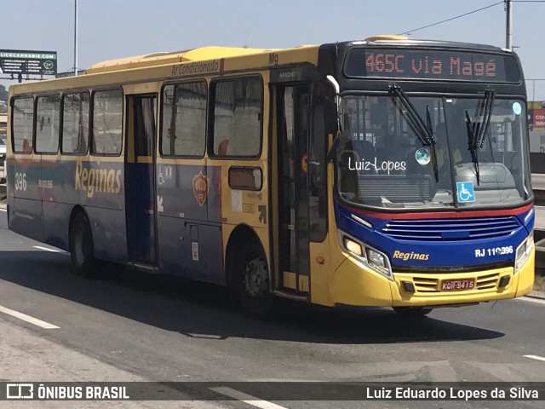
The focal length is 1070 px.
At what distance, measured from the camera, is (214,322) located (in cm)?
1169

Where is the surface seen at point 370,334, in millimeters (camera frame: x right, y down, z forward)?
(1004, 1337, 10984)

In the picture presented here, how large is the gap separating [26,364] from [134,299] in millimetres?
4410

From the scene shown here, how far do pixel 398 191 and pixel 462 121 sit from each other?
103 centimetres

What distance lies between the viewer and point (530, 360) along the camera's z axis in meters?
9.56

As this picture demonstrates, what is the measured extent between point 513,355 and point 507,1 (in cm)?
3270

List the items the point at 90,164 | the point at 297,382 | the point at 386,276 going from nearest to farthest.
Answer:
the point at 297,382 → the point at 386,276 → the point at 90,164

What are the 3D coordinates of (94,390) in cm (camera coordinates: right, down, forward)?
(-137, 143, 823)

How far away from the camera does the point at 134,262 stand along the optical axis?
14.3 metres

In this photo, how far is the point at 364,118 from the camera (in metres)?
10.3

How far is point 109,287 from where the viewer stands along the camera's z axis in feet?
48.9

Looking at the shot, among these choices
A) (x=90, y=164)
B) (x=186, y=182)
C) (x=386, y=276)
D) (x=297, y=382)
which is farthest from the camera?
(x=90, y=164)

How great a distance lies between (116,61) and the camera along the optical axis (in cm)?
1562

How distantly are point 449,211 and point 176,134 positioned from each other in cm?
419

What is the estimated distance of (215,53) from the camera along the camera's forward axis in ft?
45.9

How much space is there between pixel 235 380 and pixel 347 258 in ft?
6.72

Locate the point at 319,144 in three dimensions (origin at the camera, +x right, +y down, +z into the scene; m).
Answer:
(0.46, -0.59, 10.49)

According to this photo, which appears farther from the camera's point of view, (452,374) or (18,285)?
(18,285)

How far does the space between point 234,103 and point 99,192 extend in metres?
3.91

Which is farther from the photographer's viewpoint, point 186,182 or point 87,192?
point 87,192

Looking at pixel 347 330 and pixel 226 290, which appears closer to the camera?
pixel 347 330

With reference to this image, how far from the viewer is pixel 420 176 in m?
10.3

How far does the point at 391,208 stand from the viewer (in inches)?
399
